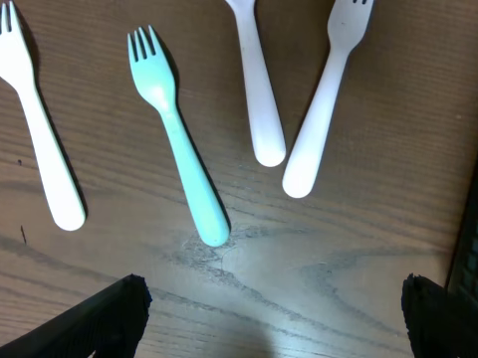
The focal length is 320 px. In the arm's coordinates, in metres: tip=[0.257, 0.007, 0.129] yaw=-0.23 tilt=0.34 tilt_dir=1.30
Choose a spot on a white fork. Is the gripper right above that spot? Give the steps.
White fork: at (7, 53)
Where the gripper would land: (268, 203)
Gap right in the picture ~ -0.175 m
Gap up in the picture ~ 0.101 m
Picture right, in the arm's axes = (cos(yaw), sin(yaw)) = (cos(-0.23), sin(-0.23)) = (0.974, -0.228)
Picture up, in the arm's axes = (-sin(yaw), cos(yaw)) = (0.228, 0.974)
Move = gap right * picture right + gap up * picture up = -0.175 * (0.974, -0.228) + 0.101 * (0.228, 0.974) = (-0.147, 0.138) m
Goal = tip + move = (0.257, 0.007) + (-0.147, 0.138) = (0.110, 0.145) m
Distance to move = sqrt((-0.147)**2 + 0.138**2) = 0.202 m
Lined up (within 0.02 m)? 0.202 >= 0.02, so no
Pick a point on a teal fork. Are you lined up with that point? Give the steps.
Teal fork: at (153, 78)
Where the gripper would land: (268, 203)
Gap right in the picture ~ -0.078 m
Gap up in the picture ~ 0.086 m
Picture right, in the arm's axes = (cos(yaw), sin(yaw)) = (cos(-0.23), sin(-0.23)) = (0.974, -0.228)
Picture up, in the arm's axes = (-sin(yaw), cos(yaw)) = (0.228, 0.974)
Move = gap right * picture right + gap up * picture up = -0.078 * (0.974, -0.228) + 0.086 * (0.228, 0.974) = (-0.056, 0.102) m
Goal = tip + move = (0.257, 0.007) + (-0.056, 0.102) = (0.201, 0.109) m
Distance to move = sqrt((-0.056)**2 + 0.102**2) = 0.116 m
Lined up (within 0.02 m)? 0.116 >= 0.02, so no
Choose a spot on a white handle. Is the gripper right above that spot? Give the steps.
White handle: at (300, 177)
Where the gripper would land: (268, 203)
Gap right in the picture ~ 0.022 m
Gap up in the picture ~ 0.020 m
Picture right, in the arm's axes = (cos(yaw), sin(yaw)) = (cos(-0.23), sin(-0.23)) = (0.974, -0.228)
Picture up, in the arm's axes = (-sin(yaw), cos(yaw)) = (0.228, 0.974)
Move = gap right * picture right + gap up * picture up = 0.022 * (0.974, -0.228) + 0.020 * (0.228, 0.974) = (0.026, 0.014) m
Goal = tip + move = (0.257, 0.007) + (0.026, 0.014) = (0.283, 0.021) m
Distance to move = sqrt(0.026**2 + 0.014**2) = 0.030 m
Lined up (within 0.02 m)? 0.030 >= 0.02, so no
